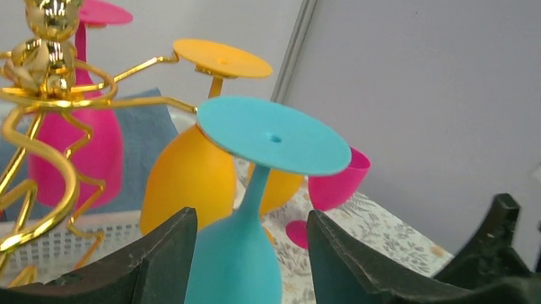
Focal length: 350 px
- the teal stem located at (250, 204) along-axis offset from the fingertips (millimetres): 25
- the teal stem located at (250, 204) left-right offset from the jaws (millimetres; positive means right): +1
